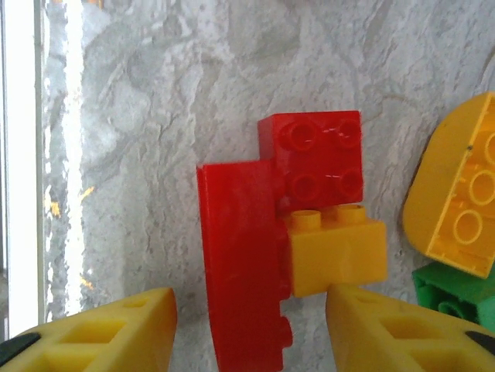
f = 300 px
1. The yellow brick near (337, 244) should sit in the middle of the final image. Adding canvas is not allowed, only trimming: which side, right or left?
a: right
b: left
b
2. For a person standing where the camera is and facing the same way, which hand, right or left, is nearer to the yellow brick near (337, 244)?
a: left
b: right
b
